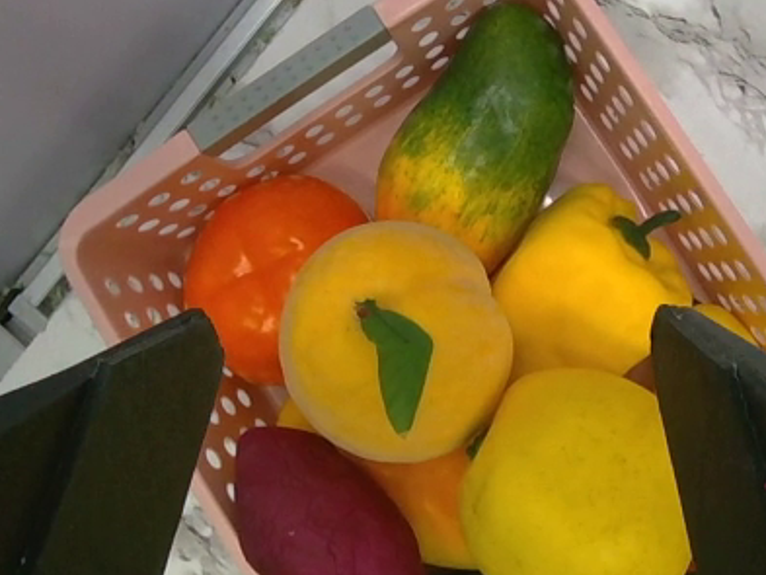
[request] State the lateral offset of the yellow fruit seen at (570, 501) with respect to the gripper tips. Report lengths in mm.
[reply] Right 35 mm.
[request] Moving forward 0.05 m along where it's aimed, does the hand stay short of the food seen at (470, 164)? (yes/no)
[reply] Yes.
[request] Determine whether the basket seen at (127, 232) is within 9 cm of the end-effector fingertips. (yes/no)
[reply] No.
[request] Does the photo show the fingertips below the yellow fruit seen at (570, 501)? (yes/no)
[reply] No.
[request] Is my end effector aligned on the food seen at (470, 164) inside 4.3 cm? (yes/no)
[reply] No.
